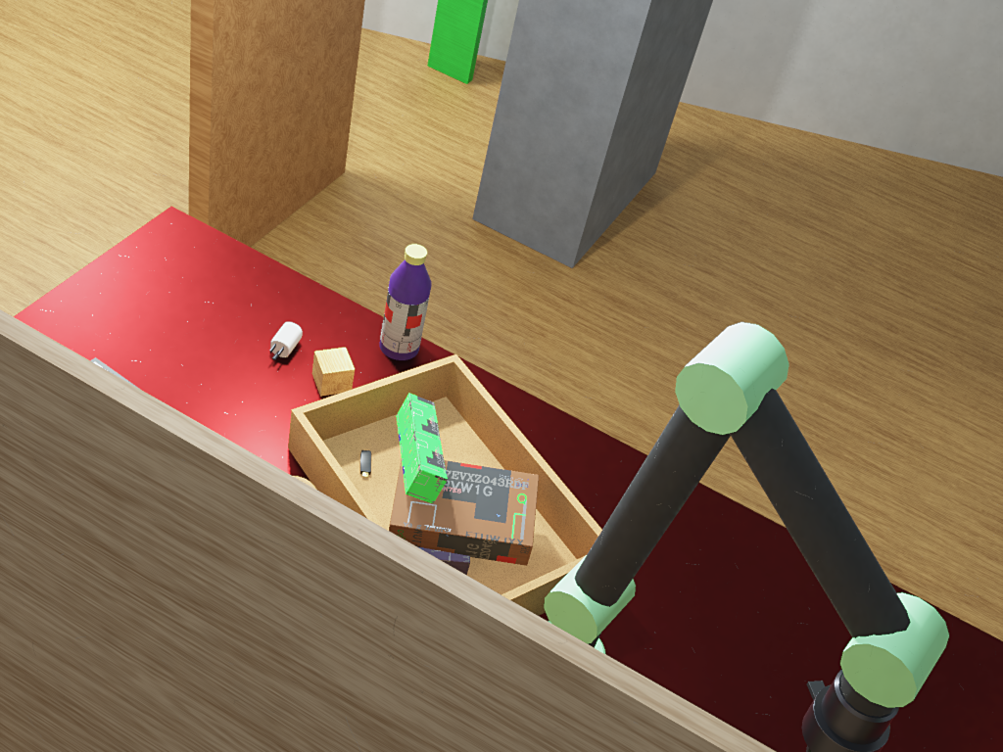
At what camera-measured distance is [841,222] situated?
3617 mm

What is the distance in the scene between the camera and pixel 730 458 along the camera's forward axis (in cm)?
284.1

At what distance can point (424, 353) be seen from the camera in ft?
6.04

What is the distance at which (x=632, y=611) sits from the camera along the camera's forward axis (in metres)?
1.58

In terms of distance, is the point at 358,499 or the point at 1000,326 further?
the point at 1000,326

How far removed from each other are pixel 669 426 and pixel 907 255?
2631 millimetres

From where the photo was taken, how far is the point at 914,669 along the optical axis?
1.11 m

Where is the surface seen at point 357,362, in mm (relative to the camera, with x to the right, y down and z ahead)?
(-211, -19, 1802)

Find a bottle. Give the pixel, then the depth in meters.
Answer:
(405, 305), 1.747 meters

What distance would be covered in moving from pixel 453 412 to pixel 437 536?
280 millimetres

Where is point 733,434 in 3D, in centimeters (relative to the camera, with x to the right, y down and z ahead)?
(20.9, 5.3, 111.0)

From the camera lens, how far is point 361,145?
344.3 cm

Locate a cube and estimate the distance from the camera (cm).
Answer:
(333, 371), 171.7 cm

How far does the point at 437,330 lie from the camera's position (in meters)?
2.96

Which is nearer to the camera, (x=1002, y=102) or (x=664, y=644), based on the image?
(x=664, y=644)

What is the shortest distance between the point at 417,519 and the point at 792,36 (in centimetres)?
270.8

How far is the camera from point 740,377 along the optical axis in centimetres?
106.6

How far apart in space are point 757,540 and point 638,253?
1.72 metres

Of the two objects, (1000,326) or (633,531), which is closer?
(633,531)
